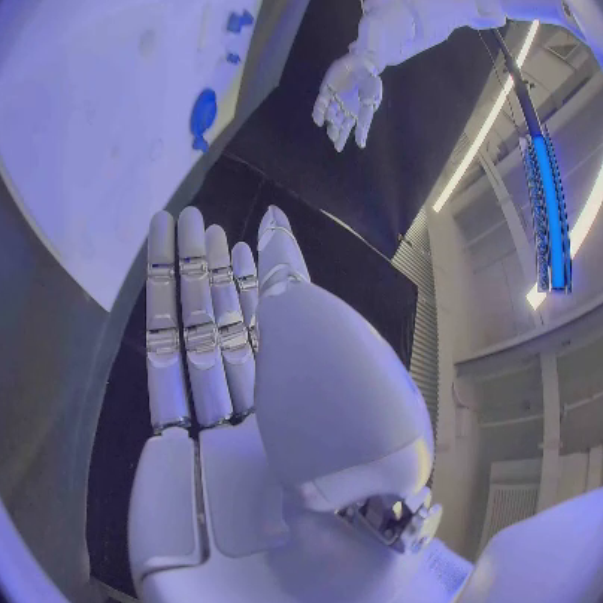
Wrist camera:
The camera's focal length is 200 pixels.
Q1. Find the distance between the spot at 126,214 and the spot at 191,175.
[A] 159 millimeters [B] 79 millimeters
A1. [A]

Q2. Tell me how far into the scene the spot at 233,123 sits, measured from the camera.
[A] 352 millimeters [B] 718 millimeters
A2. [A]

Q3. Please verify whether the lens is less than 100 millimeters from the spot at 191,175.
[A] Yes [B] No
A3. [B]

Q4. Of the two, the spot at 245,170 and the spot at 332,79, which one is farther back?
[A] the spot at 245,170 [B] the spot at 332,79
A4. [A]

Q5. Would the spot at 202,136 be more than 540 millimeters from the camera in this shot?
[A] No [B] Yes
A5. [A]

